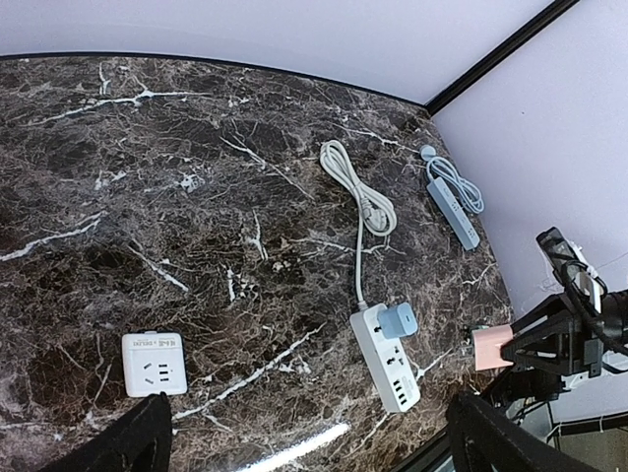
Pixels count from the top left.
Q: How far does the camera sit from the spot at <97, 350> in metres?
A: 0.281 m.
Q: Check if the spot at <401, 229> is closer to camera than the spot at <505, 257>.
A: Yes.
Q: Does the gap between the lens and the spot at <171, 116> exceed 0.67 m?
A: No.
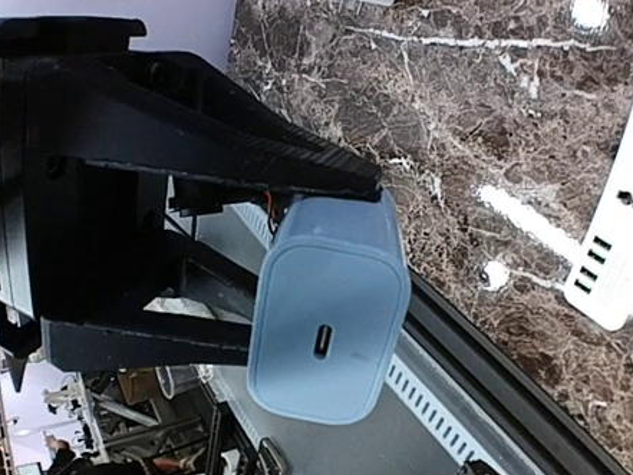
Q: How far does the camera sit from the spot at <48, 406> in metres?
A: 3.175 m.
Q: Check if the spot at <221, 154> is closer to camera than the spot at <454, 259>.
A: Yes.
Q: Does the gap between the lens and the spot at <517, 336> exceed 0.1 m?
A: Yes.
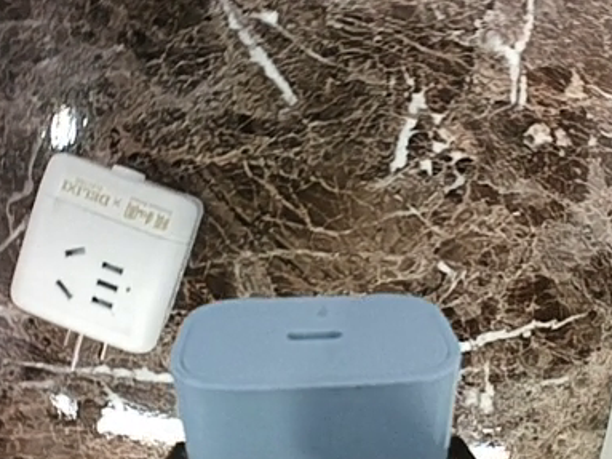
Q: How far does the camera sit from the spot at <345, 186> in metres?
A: 0.243 m.
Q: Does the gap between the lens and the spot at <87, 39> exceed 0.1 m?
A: Yes.
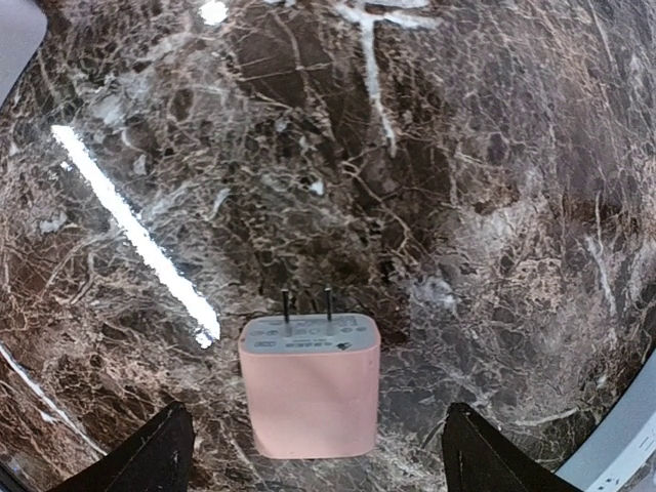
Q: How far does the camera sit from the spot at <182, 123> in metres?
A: 0.103 m.
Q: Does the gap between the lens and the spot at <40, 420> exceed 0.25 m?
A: No.
